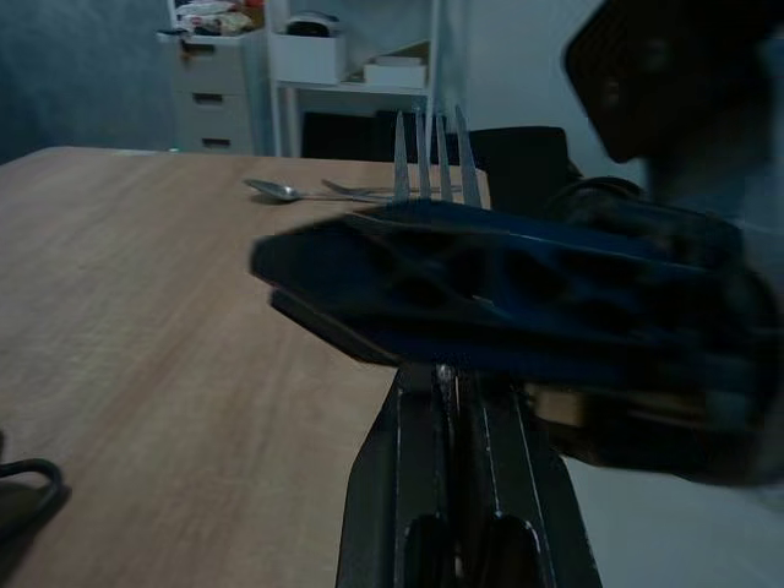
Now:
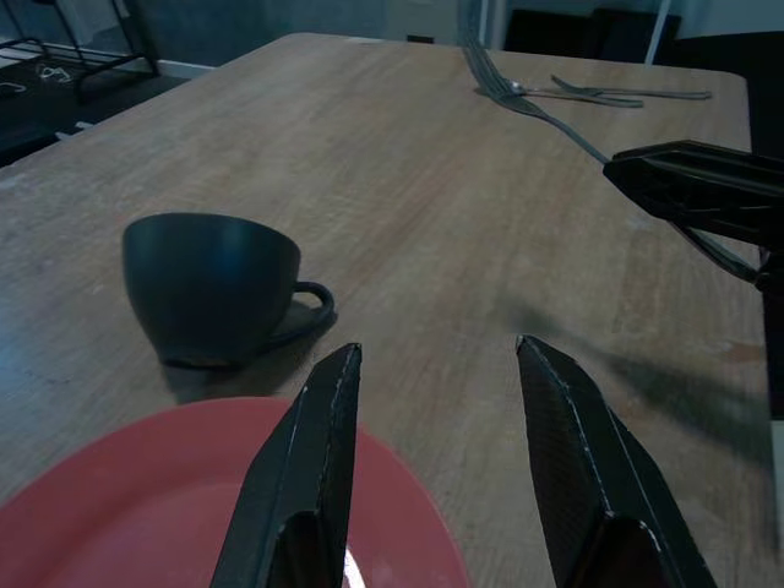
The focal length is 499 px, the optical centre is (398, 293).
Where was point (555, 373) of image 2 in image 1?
on the gripper
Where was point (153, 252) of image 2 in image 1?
out of view
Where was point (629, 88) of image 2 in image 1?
[393, 186]
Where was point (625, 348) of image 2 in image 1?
hidden
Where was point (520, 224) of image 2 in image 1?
[293, 336]
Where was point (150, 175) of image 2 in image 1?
out of view
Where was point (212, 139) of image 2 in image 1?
out of view
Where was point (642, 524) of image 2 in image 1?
on the gripper
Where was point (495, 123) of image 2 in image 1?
[270, 230]
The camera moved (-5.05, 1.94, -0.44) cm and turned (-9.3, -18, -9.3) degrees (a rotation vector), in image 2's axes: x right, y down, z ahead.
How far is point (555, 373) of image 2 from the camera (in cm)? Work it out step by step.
Match in image 1: it moves with the camera, so can't triangulate
Depth by eye ≈ 9.0 cm
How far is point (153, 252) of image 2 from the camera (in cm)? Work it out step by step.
Match in image 1: out of view, so can't triangulate
Depth by eye ≈ 23.1 cm
